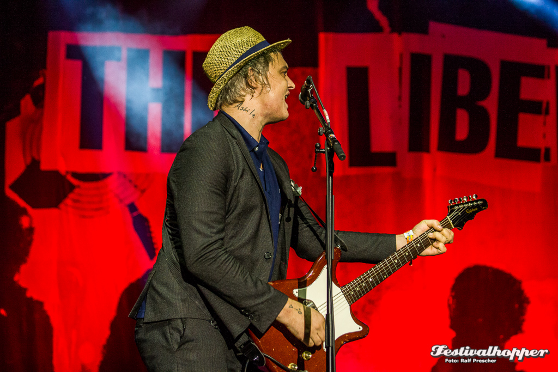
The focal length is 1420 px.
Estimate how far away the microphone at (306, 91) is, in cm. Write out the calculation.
Edges: (310, 76), (302, 104)
Actual span across the view ≈ 8.7 cm
Span in pixels = √((310 − 302)² + (104 − 76)²) = 29 px
Distance = focal length × actual span ÷ span in pixels = 1420 × 8.7 ÷ 29 = 426.0 cm
